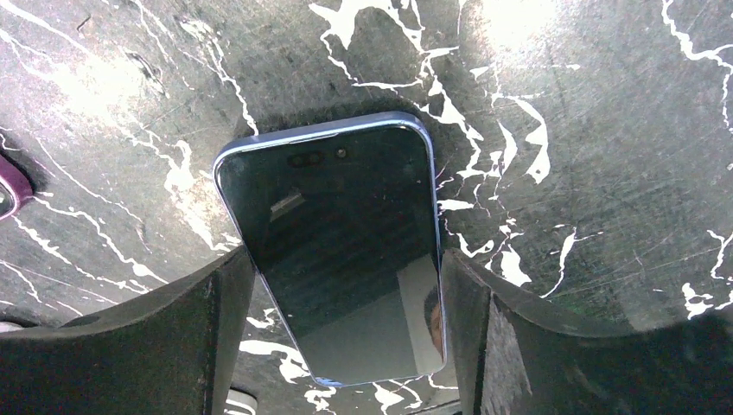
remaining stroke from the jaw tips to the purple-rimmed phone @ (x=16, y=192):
0.9 cm
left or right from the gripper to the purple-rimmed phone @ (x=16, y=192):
Left
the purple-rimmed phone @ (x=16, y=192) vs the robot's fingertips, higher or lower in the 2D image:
Higher
